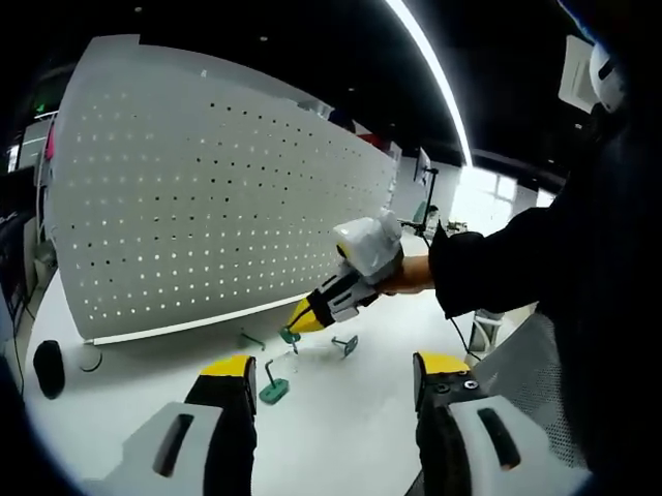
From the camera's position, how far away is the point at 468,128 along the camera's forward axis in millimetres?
2869

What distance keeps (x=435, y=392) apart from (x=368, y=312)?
1.350 ft

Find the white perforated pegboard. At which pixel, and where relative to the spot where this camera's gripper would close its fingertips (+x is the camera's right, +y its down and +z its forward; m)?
(207, 187), offset (-0.165, -0.140, 0.124)

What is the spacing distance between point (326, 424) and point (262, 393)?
8.6 centimetres

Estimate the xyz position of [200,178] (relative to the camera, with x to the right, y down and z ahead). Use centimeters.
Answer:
(-17.3, -10.0, 23.6)

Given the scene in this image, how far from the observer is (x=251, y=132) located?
26.3 cm

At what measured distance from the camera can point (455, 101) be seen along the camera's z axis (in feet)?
6.449

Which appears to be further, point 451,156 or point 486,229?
point 451,156

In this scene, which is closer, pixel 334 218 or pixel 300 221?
pixel 300 221

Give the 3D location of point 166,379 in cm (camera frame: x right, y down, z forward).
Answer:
(-21.0, 15.8, 18.1)

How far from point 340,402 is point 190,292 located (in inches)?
10.38

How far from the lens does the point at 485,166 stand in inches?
155.43

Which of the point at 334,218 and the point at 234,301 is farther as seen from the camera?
the point at 334,218

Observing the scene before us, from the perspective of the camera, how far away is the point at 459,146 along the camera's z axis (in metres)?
3.768

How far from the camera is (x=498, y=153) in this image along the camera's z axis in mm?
3304

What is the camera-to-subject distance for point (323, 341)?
35.3cm

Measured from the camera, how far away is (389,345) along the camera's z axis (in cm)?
37.1

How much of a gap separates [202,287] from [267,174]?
0.202 m
